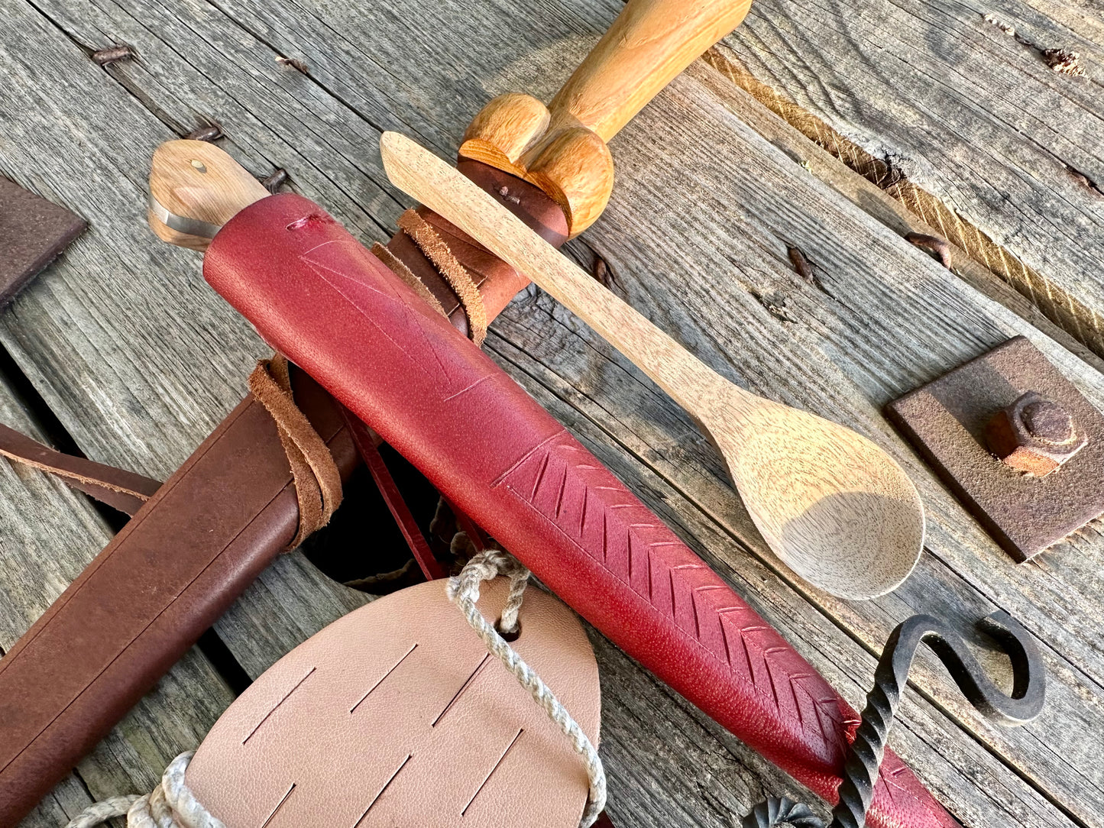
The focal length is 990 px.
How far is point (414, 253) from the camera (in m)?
0.297
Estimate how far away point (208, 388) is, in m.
0.307
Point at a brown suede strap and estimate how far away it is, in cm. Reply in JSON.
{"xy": [298, 447], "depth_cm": 26.6}
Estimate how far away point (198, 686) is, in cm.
26.7
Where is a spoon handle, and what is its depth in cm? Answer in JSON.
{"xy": [555, 275], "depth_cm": 28.2}
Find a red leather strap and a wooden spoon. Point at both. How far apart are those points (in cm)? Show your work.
Red leather strap: at (393, 497), depth ≈ 26.9 cm
Wooden spoon: at (751, 433), depth ≈ 27.9 cm
Offset across the image ≈ 10.0 cm
Depth offset = 27.9 − 26.9 = 1.0 cm
Straight-line distance = √(offset across the image² + depth offset²) = √(10.0² + 1.0²) = 10.0 cm
